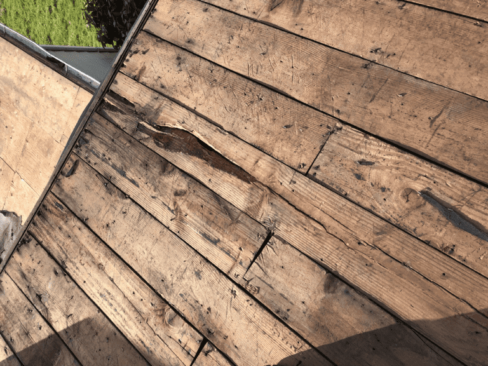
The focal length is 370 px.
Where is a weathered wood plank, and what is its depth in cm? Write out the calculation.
Pixel: (231, 101)
Endpoints: (132, 50), (321, 145)
Size in pixels = √((321 - 132)² + (145 - 50)²) = 212 px
True size ≈ 71.0 cm
Distance from the camera = focal length · true size / size in pixels = 370 · 71.0 / 212 = 123.9 cm
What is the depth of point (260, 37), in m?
1.26
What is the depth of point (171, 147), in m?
1.33
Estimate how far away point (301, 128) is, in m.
1.17
